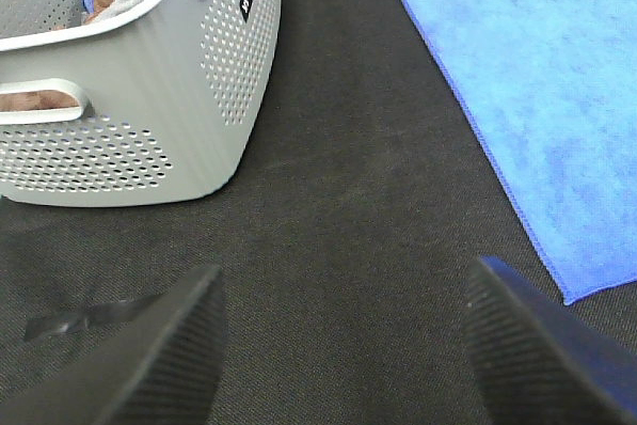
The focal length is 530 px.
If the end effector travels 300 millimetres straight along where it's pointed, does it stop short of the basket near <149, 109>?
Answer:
nope
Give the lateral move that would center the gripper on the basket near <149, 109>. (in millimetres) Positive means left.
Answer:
+123
